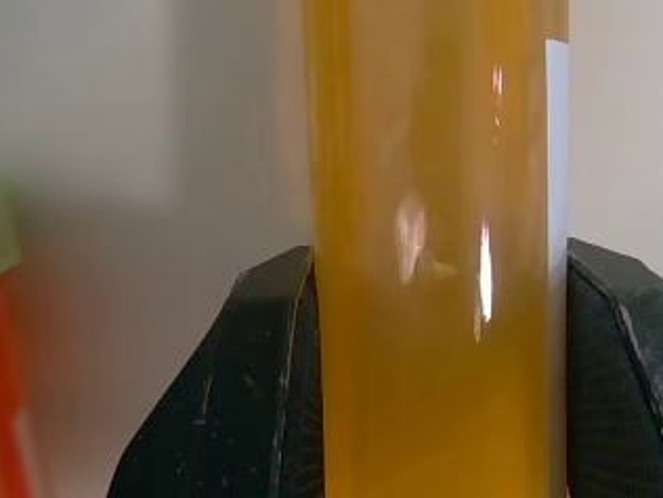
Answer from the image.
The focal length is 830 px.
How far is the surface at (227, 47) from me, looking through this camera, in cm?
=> about 11 cm
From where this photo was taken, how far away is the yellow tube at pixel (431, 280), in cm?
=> about 8 cm
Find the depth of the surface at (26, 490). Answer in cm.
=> about 12 cm
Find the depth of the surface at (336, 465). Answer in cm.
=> about 9 cm
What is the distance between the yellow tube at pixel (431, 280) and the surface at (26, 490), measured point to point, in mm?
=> about 68 mm
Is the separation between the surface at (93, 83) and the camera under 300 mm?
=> yep
